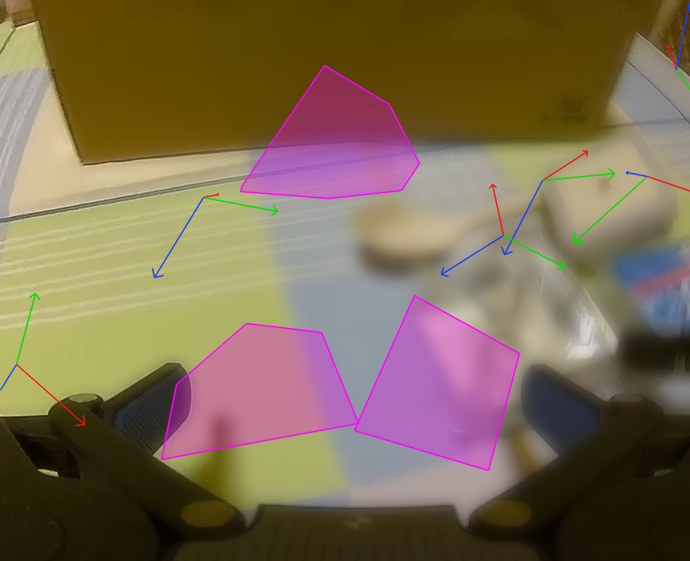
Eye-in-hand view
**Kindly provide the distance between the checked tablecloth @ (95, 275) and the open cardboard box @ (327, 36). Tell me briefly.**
The distance is about 6.3 inches.

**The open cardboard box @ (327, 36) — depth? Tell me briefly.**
8.9 inches.

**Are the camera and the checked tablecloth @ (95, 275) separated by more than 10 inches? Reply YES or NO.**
NO.

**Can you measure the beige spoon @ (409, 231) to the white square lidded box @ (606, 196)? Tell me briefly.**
Close to 3.9 inches.

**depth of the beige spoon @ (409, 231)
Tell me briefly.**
Its depth is about 9.7 inches.

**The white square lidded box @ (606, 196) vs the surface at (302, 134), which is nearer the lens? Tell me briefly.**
The nearer one is the white square lidded box @ (606, 196).

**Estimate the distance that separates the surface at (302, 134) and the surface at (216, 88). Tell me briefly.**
Approximately 2.3 inches.

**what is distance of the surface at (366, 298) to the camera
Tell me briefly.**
It's about 8.8 inches away.

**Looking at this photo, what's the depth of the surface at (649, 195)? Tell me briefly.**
That's 8.1 inches.

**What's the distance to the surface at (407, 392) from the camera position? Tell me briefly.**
The depth is 7.8 inches.

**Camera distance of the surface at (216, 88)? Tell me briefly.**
It's about 9.4 inches away.

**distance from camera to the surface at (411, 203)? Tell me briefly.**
About 10.4 inches from the camera.

